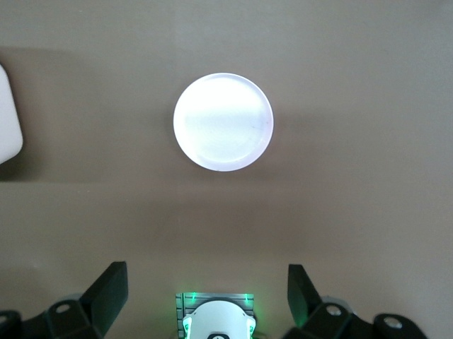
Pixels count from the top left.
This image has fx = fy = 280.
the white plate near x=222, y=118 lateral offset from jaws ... right 0.3 centimetres
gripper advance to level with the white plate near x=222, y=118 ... 37.6 centimetres
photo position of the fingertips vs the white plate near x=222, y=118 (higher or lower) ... lower
